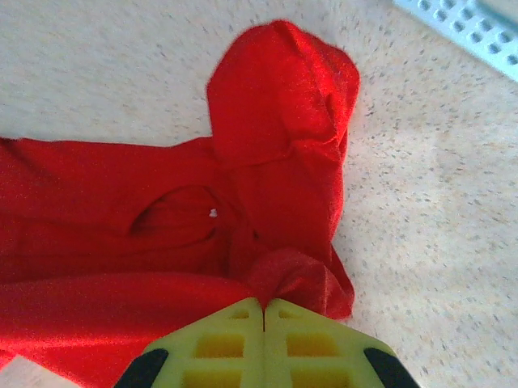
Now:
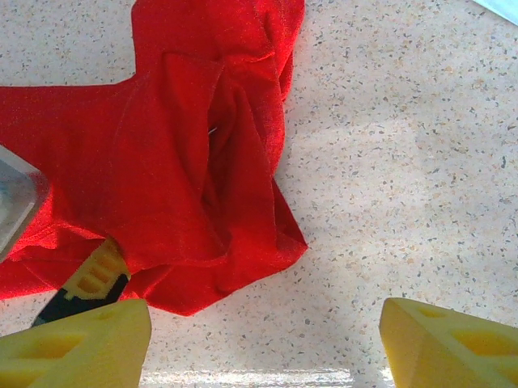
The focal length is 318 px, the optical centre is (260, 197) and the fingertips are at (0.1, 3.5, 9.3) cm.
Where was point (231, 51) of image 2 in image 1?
[300, 136]
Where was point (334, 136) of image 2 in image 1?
[384, 201]
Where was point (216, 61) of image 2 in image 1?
[286, 146]
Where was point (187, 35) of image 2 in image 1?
[260, 121]
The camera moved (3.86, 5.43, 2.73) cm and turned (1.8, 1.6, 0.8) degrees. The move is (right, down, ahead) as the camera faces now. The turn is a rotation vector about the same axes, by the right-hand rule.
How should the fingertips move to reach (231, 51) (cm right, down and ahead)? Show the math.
Same point in image 1: (300, 136)
Lens distortion: small
Without the rotation = (300, 136) rotated by (-1.8, -1.6, -0.8) degrees = (290, 146)
Disparity in y = 146 - 51 = 95 px
Pixels from centre = 146 - 197 = -51 px
Depth = (focal length * move down - pixels from centre * move ahead) / disparity = (318 * 5.43 - (-51) * 2.73) / 95 = (1726.74 - (-139.23)) / 95 = 1865.97 / 95 = 19.6 cm
Right of the camera = (x - centre x) * depth / focal length = (231 - 260) * 19.6 / 318 = -1.8 cm
Down from the camera = (y - centre y) * depth / focal length = (51 - 197) * 19.6 / 318 = -9.0 cm
From the fingertips = (right, down, depth) - fingertips = (-1.8, -9.0, 19.6) - (0.1, 3.5, 9.3) = (-1.9, -12.5, 10.3) cm
Between the fingers? no
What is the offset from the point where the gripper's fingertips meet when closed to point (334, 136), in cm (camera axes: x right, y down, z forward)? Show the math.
Same point in image 1: (384, 201)
Lens distortion: small
Without the rotation = (384, 201) rotated by (-1.8, -1.6, -0.8) degrees = (374, 209)
Disparity in y = 209 - 136 = 73 px
Pixels from centre = 209 - 197 = 12 px
Depth = (focal length * move down - pixels from centre * move ahead) / disparity = (318 * 5.43 - 12 * 2.73) / 73 = (1726.74 - 32.76) / 73 = 1693.98 / 73 = 23.2 cm
Right of the camera = (x - centre x) * depth / focal length = (334 - 260) * 23.2 / 318 = 5.4 cm
Down from the camera = (y - centre y) * depth / focal length = (136 - 197) * 23.2 / 318 = -4.5 cm
From the fingertips = (right, down, depth) - fingertips = (5.4, -4.5, 23.2) - (0.1, 3.5, 9.3) = (5.3, -8.0, 13.9) cm
Between the fingers? no
